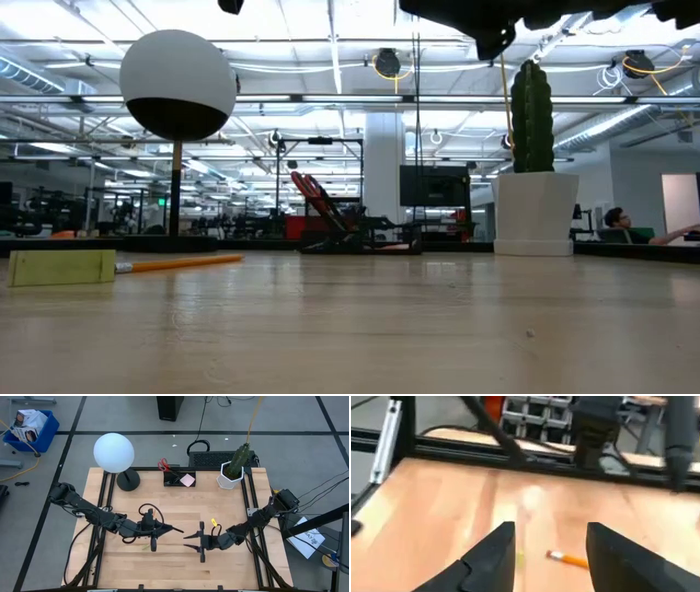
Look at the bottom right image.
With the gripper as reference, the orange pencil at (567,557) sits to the right.
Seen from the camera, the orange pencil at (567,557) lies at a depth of 38.1 cm.
